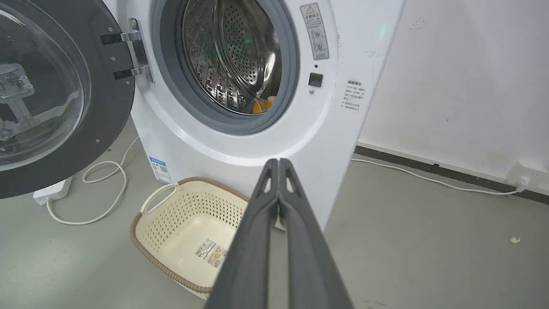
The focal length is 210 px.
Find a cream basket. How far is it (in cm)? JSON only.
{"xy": [182, 232], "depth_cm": 63.2}
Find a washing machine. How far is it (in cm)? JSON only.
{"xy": [242, 76], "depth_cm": 83.6}
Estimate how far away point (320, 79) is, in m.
0.359
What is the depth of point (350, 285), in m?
0.540
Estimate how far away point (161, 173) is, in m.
0.720
